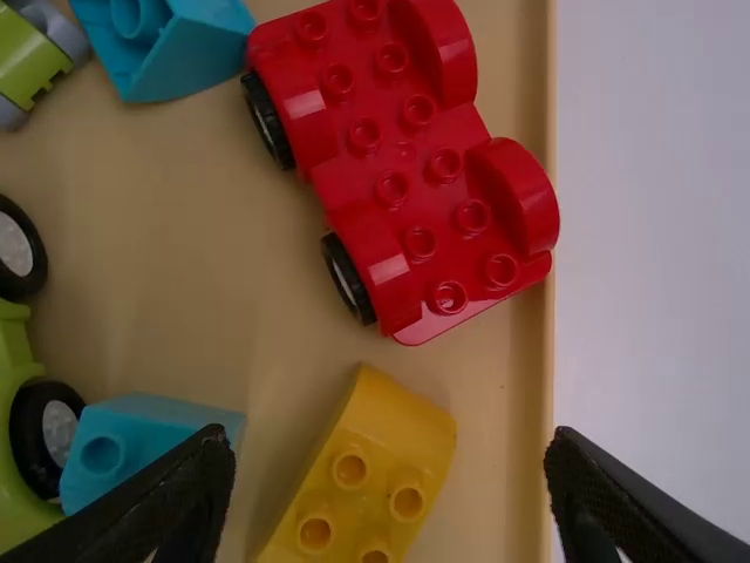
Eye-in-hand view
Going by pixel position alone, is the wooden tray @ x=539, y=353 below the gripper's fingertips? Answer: no
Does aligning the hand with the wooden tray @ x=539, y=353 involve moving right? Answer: yes
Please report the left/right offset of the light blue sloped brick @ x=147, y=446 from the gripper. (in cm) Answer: left: 5.1
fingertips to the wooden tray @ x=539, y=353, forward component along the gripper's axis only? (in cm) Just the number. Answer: 4.8
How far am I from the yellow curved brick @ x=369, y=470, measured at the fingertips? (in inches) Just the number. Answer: 0.8
